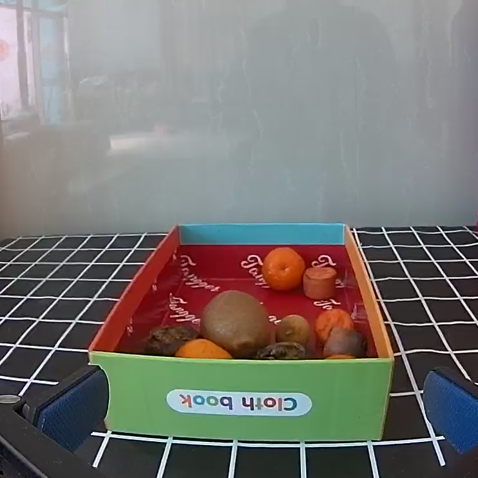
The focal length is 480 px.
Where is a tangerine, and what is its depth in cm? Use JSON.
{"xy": [284, 267], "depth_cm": 43.8}
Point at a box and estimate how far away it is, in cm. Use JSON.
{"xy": [158, 395], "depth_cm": 25.4}
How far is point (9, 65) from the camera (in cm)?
60.7
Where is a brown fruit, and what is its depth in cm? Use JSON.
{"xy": [234, 322], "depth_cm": 32.0}
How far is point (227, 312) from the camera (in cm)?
32.5
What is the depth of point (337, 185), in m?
0.653
